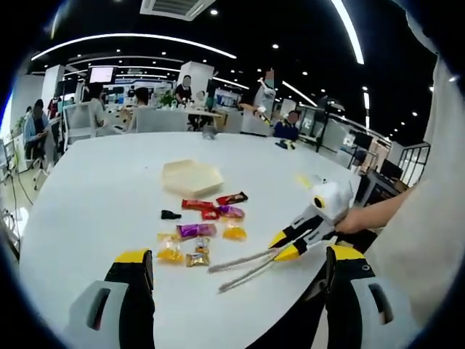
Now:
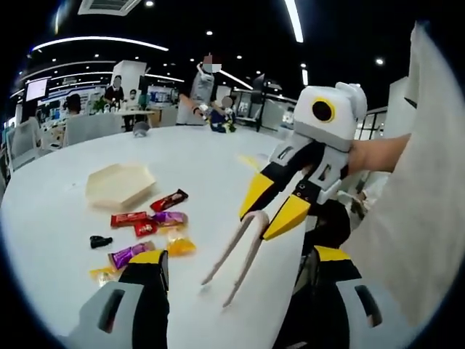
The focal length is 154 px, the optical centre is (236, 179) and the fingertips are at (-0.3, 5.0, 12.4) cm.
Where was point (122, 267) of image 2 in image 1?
[187, 236]
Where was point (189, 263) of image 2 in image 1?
[239, 246]
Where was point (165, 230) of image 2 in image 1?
[226, 219]
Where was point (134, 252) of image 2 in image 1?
[199, 228]
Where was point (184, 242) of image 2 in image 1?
[239, 230]
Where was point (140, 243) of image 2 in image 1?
[205, 224]
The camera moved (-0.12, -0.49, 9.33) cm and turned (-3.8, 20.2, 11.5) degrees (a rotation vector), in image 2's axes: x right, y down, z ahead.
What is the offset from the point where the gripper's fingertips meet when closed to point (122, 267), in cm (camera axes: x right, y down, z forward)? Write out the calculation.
In image 1: (187, 236)
Lens distortion: too large to triangulate
Depth by eye ≈ 15.4 cm
Right of the camera ≈ -17.2 cm
Down from the camera ≈ 13.2 cm
Offset = (right, down, depth) - fingertips = (-17.2, 13.2, 15.4) - (-0.3, 5.0, 12.4) = (-16.9, 8.2, 3.0) cm
Between the fingers? no
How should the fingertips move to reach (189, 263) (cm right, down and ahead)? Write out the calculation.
In image 1: (239, 246)
Lens distortion: too large to triangulate
Depth by eye ≈ 21.4 cm
Right of the camera ≈ -7.7 cm
Down from the camera ≈ 13.6 cm
Offset = (right, down, depth) - fingertips = (-7.7, 13.6, 21.4) - (-0.3, 5.0, 12.4) = (-7.4, 8.6, 9.0) cm
Between the fingers? no
